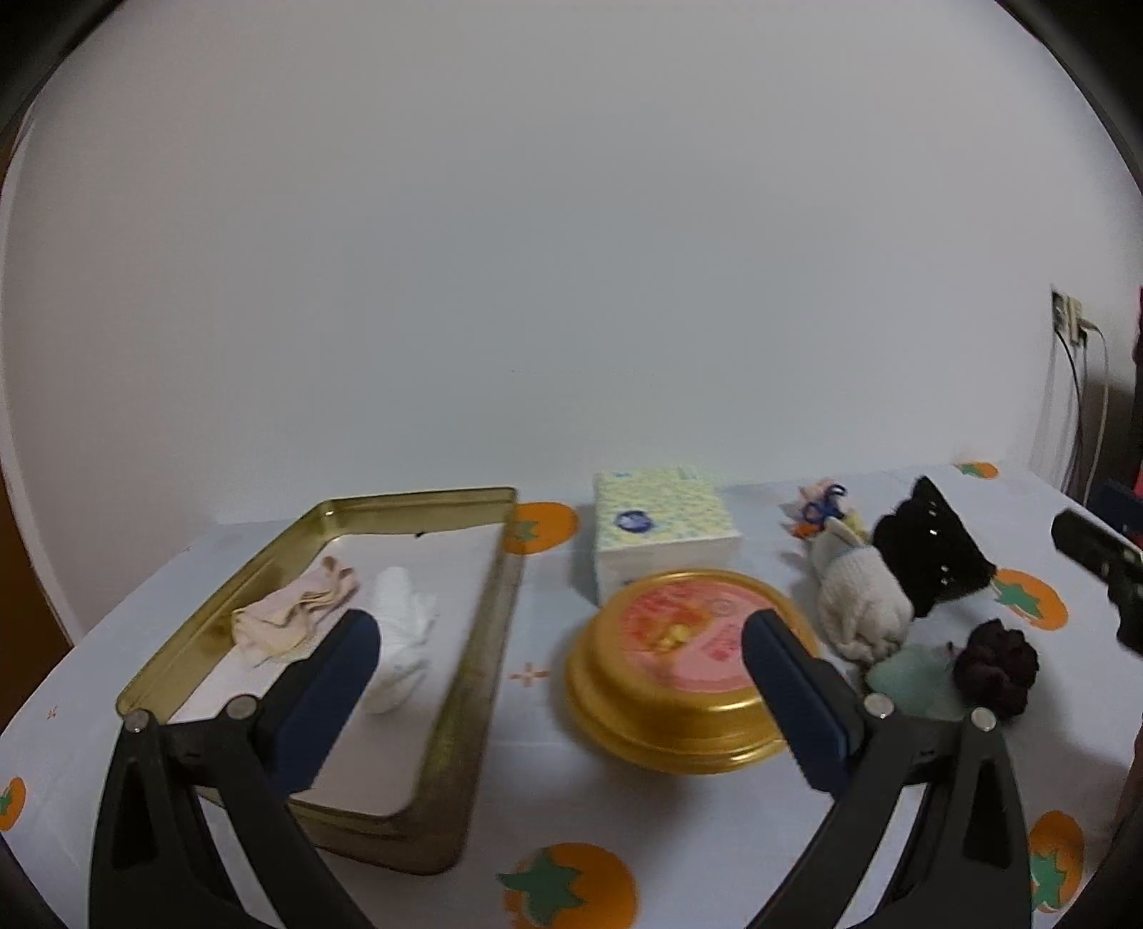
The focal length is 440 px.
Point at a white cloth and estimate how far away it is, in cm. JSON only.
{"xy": [401, 635], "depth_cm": 21.8}
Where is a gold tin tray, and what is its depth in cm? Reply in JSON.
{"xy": [422, 502], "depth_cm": 37.3}
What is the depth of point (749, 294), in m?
0.367
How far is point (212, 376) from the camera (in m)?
0.400
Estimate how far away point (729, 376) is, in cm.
40.1
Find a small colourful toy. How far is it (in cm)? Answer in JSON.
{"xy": [821, 500], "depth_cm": 32.4}
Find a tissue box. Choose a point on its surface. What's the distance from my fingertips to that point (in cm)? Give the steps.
Where the fingertips would meet: pixel (558, 602), depth ≈ 13.1 cm
Tissue box: pixel (664, 529), depth ≈ 26.4 cm
Ahead = object depth - fingertip depth = 26.4 - 13.1 = 13.3 cm
Right of the fingertips ≈ 6.5 cm
Down from the fingertips ≈ -0.9 cm
Straight-line distance = √(ahead² + right² + down²) = √(13.3² + 6.5² + (-0.9)²) = 14.8 cm
